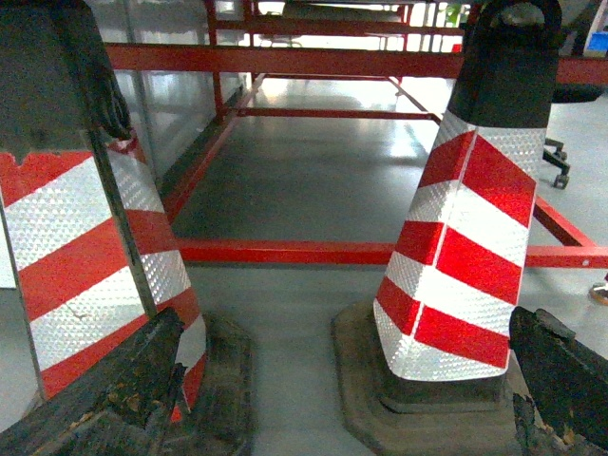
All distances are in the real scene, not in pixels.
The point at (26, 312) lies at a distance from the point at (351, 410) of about 50 centimetres.
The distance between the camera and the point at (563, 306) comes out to 97 centimetres.
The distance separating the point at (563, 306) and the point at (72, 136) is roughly 109 centimetres.
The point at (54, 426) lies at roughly 6 centimetres from the camera.
